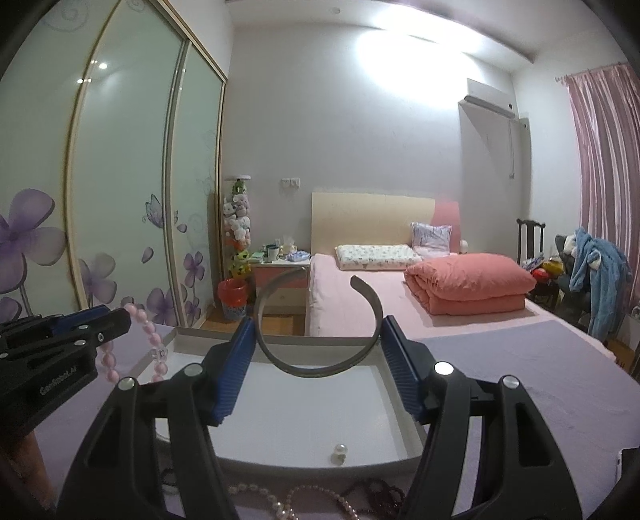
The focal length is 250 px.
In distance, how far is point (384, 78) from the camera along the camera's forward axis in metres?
1.877

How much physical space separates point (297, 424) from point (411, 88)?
8.908 ft

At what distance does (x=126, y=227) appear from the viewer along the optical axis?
94.4 centimetres

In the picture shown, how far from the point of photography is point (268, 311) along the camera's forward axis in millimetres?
2019

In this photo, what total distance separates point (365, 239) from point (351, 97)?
138.3cm

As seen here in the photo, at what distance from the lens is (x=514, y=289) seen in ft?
3.278

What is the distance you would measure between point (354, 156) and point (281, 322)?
61.88 inches

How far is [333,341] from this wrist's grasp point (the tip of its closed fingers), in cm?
22.1

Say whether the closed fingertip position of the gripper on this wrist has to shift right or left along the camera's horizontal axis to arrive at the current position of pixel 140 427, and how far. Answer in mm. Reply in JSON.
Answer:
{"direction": "left", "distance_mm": 57}

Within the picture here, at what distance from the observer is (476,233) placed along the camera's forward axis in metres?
2.219

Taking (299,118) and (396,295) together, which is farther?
(299,118)

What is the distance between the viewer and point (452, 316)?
1083 mm

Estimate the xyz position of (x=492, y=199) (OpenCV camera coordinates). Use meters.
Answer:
(1.887, -0.674, 2.146)

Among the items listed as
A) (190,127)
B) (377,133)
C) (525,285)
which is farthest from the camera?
(377,133)

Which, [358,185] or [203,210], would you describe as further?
[358,185]

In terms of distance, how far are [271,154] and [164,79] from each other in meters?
1.224

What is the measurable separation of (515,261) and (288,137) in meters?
2.904

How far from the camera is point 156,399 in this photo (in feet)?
0.194

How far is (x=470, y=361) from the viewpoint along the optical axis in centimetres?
30.2

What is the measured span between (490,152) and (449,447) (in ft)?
9.833

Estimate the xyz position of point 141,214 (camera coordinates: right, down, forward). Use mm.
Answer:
(-973, -258, 1070)

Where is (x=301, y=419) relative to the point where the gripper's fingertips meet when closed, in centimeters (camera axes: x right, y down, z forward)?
(-2.1, 13.2, 9.3)

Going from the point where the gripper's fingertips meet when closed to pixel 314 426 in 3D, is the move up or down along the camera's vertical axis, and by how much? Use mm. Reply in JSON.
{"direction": "down", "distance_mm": 134}

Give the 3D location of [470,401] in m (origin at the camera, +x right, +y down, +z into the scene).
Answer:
(0.050, 0.047, 0.061)

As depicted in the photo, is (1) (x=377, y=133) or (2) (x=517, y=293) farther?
(1) (x=377, y=133)

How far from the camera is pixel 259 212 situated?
85.49 inches

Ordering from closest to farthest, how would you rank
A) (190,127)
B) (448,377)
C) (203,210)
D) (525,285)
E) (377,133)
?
(448,377) < (525,285) < (190,127) < (203,210) < (377,133)
